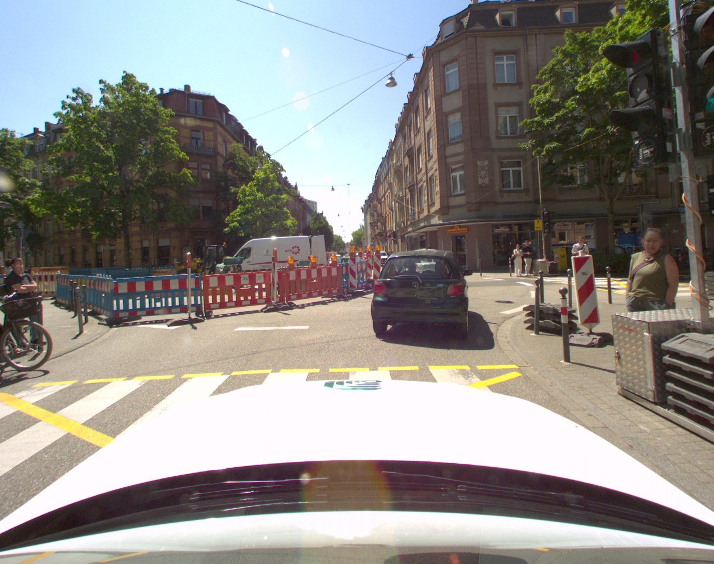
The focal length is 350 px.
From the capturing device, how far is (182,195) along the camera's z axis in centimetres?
3382

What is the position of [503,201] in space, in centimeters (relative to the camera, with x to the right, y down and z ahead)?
(951, -524, 2288)

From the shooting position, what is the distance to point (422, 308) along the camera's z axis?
5.78 m

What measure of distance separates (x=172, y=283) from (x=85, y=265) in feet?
120

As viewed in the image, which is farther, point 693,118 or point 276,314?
point 276,314

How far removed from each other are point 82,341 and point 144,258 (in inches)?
1375

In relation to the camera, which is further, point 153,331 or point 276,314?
point 276,314

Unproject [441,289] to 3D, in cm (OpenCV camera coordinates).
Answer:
(132, 10, 564)

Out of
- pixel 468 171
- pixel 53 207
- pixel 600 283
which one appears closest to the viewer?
pixel 600 283

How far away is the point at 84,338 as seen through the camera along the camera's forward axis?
6.99m

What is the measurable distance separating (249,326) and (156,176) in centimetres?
2703

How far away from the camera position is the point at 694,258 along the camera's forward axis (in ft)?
57.6

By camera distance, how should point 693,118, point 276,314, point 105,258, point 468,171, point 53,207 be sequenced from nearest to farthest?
1. point 693,118
2. point 276,314
3. point 468,171
4. point 53,207
5. point 105,258

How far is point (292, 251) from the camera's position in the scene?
20781 mm

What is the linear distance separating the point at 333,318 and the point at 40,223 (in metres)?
54.0

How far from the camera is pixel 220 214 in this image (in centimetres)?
3298

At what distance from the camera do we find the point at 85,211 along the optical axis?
1091 inches

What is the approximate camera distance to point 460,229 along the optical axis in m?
23.5

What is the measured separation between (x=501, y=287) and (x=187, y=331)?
10.4m

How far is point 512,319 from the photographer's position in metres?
7.56

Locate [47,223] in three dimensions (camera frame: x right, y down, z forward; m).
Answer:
(-39.27, -7.36, 43.34)

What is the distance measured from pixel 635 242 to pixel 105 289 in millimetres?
11518

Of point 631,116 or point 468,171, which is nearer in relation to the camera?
point 631,116
